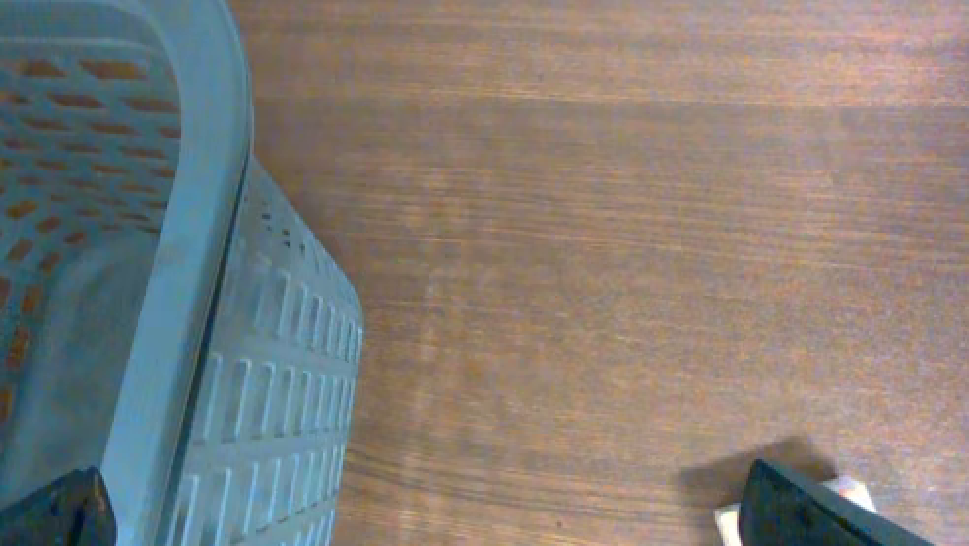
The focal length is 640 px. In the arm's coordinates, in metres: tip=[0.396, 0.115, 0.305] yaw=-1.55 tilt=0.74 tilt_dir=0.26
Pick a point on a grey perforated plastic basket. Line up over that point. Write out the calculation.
Grey perforated plastic basket: at (42, 200)
Going straight down, the gripper lands at: (537, 456)
Offset right in the image ≈ -0.287 m
Offset up in the image ≈ 0.147 m
Image right, in the arm's axes = (cos(yaw), sin(yaw)) = (cos(-1.55), sin(-1.55)) = (0.021, -1.000)
Image up, in the arm's axes = (-sin(yaw), cos(yaw)) = (1.000, 0.021)
Move = offset right × image right + offset up × image up = -0.287 × (0.021, -1.000) + 0.147 × (1.000, 0.021) = (0.141, 0.290) m
Target = tip + move = (0.396, 0.115) + (0.141, 0.290) = (0.537, 0.405) m
Length of the move = √(0.141² + 0.290²) = 0.322 m
Lined up already (within 0.02 m)? 0.322 ≥ 0.02, so no
